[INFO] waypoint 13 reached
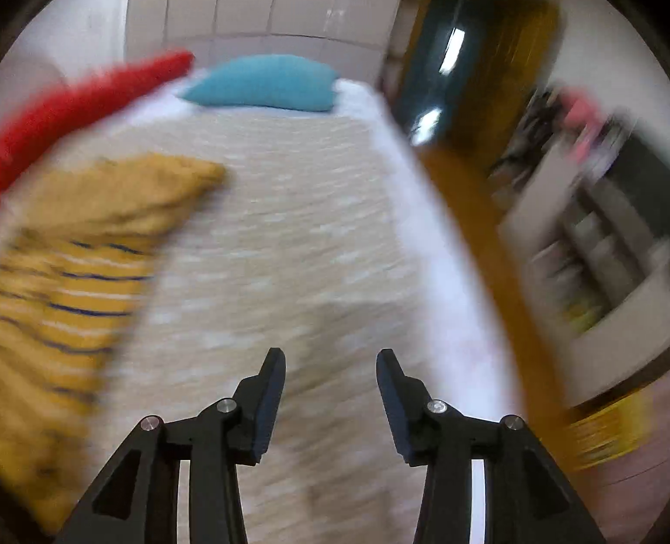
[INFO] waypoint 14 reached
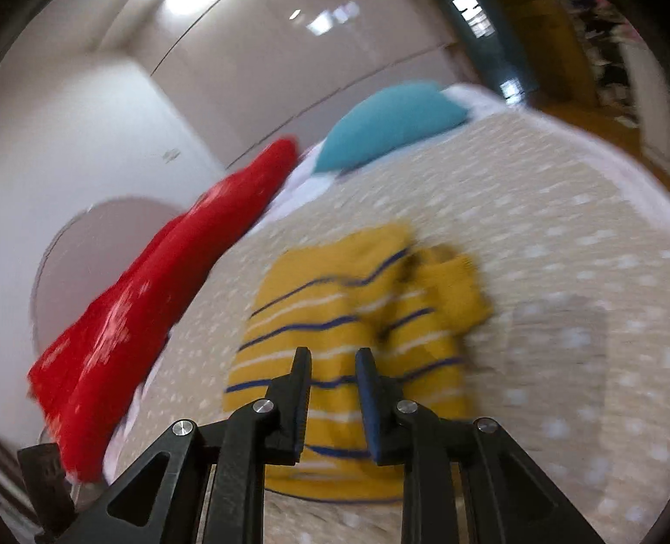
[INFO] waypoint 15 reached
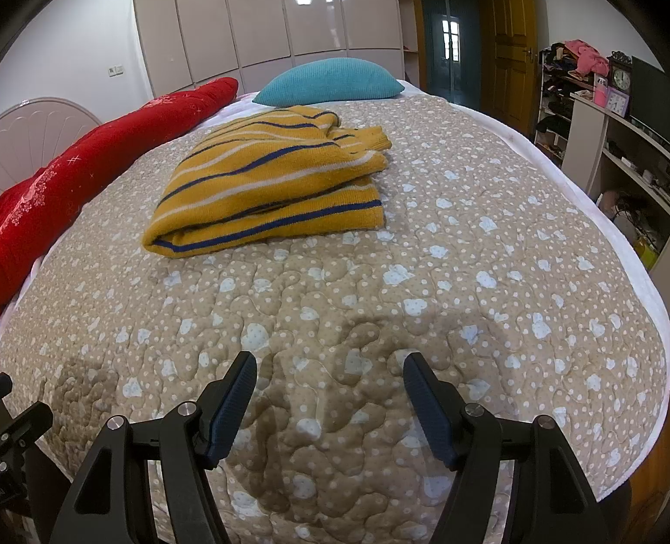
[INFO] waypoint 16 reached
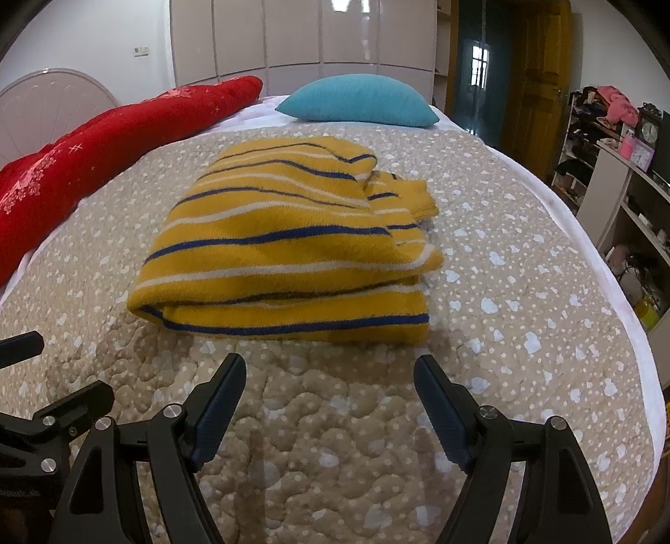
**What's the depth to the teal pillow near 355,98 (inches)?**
23.4 inches

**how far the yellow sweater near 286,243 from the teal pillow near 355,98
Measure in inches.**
24.9 inches

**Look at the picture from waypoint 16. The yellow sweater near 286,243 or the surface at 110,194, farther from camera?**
the surface at 110,194

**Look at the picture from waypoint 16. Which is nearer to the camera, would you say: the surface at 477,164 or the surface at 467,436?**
the surface at 467,436

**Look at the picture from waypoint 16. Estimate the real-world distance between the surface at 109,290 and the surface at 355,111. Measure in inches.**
26.1 inches

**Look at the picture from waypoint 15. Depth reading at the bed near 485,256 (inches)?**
6.5 inches

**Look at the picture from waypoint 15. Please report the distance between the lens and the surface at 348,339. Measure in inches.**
5.4 inches

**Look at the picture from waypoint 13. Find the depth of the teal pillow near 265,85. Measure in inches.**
20.1 inches

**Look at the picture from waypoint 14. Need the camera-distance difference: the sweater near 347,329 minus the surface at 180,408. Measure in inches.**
-6.3 inches

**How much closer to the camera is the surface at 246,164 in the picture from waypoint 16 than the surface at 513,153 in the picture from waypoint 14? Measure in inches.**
4.2 inches

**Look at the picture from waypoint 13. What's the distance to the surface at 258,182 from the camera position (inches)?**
13.0 inches

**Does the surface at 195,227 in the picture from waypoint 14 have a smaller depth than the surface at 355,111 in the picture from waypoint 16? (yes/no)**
no

